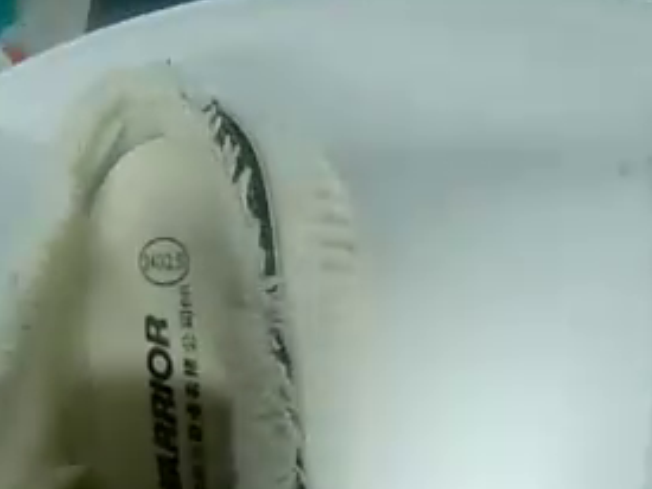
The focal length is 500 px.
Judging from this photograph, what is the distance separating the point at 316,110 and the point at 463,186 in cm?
8.5

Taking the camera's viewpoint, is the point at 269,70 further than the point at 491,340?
No

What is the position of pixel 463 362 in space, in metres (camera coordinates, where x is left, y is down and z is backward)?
(-0.068, 0.055, -0.233)

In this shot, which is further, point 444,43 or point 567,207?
point 567,207

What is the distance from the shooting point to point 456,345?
23.5cm

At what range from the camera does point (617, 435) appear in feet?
0.71

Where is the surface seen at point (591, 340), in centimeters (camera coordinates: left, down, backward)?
(-13.4, 4.3, -22.4)

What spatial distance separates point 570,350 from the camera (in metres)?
0.23

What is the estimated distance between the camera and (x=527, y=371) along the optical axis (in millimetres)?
228

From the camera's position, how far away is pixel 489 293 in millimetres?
235

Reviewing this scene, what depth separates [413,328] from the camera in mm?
239

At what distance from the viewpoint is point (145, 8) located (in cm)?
28.9

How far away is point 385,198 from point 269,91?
89 millimetres

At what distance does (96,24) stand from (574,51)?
0.965 ft

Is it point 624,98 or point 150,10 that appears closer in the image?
point 624,98

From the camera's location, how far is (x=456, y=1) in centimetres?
11.9

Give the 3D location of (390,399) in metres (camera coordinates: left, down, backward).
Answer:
(-0.032, 0.076, -0.237)

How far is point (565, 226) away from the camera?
0.23 meters

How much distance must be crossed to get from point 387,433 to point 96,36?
21.3 centimetres

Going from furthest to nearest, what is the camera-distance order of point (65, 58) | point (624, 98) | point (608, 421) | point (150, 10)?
1. point (150, 10)
2. point (608, 421)
3. point (624, 98)
4. point (65, 58)

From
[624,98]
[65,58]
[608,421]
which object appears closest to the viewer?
[65,58]

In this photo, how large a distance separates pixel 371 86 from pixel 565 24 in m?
0.08

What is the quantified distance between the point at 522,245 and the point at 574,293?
36mm
